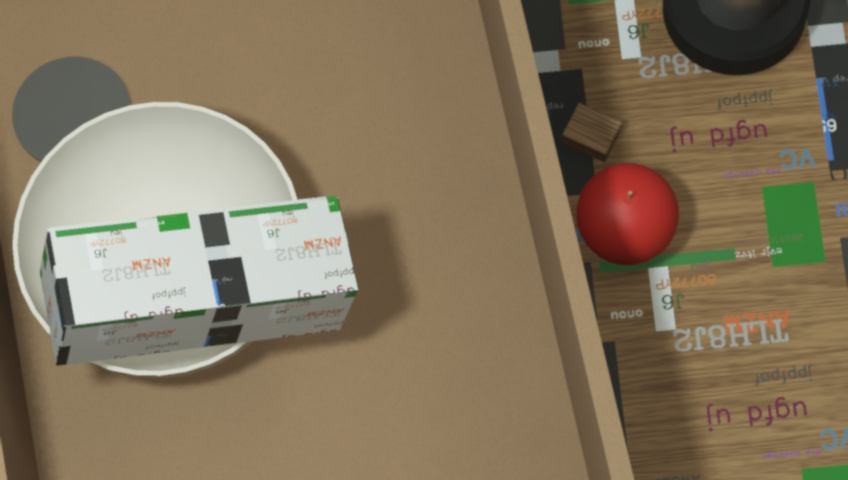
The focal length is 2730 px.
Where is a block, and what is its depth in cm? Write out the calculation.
Pixel: (592, 132)
Edge pixels: (569, 122), (614, 142)
Size in the image = √((614 - 569)² + (142 - 122)²) = 49 px
Real size ≈ 3.5 cm
Distance = focal length · real size / size in the image = 2730 · 3.5 / 49 = 195.0 cm
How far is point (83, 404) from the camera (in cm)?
191.2
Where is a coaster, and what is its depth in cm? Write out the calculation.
Pixel: (64, 101)
Edge pixels: (15, 129), (111, 69)
Size in the image = √((111 - 15)² + (129 - 69)²) = 113 px
Real size ≈ 8.2 cm
Distance = focal length · real size / size in the image = 2730 · 8.2 / 113 = 198.1 cm
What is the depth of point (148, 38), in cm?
200.2
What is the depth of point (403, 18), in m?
2.001
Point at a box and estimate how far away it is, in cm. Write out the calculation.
Pixel: (196, 279)
Edge pixels: (44, 298), (351, 259)
Size in the image = √((351 - 44)² + (298 - 259)²) = 309 px
Real size ≈ 20.2 cm
Distance = focal length · real size / size in the image = 2730 · 20.2 / 309 = 178.5 cm
